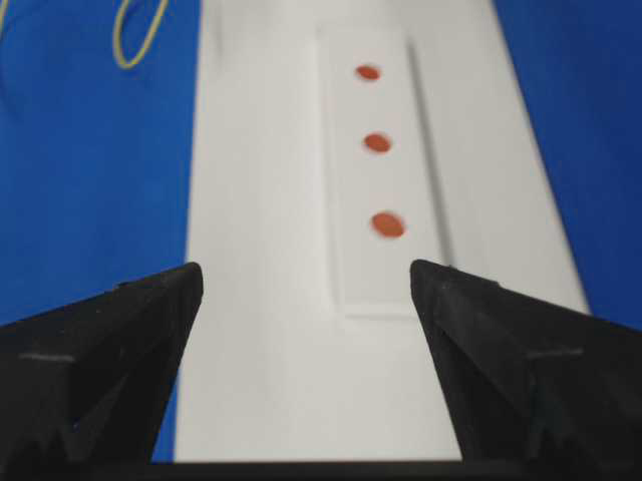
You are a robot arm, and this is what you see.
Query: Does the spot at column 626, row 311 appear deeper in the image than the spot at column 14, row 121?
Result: no
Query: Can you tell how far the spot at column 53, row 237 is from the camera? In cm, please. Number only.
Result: 36.3
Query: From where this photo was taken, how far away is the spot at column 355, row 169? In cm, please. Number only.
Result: 39.4
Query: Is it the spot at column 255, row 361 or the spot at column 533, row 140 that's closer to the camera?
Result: spot at column 255, row 361
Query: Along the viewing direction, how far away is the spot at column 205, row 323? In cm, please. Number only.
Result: 33.3
